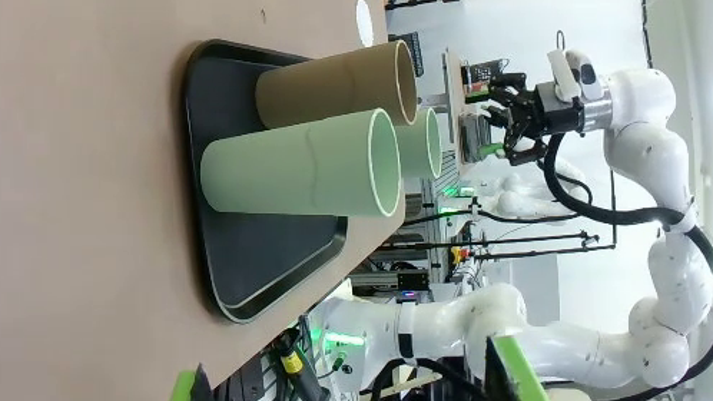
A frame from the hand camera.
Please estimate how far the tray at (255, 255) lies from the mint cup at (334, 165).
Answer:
Roughly 0.176 m
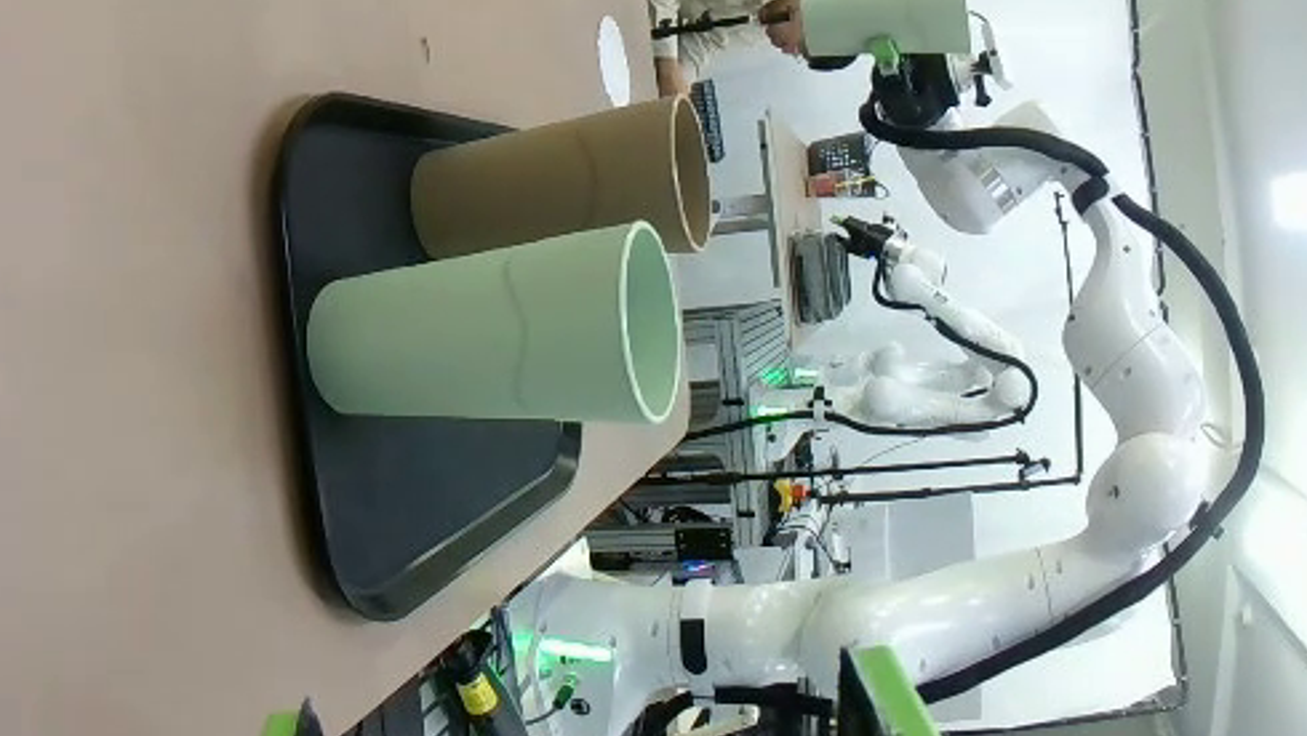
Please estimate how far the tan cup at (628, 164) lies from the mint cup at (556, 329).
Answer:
Roughly 0.133 m
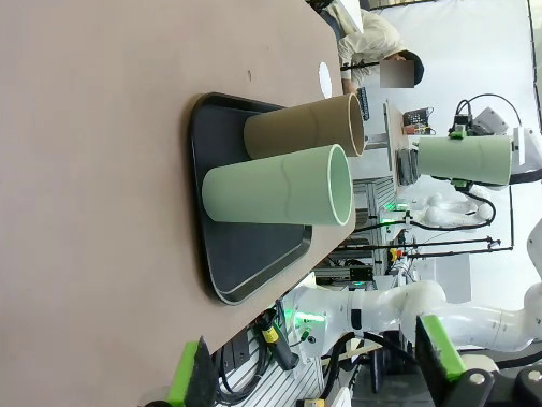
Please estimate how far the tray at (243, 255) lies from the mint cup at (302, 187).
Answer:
Roughly 0.176 m
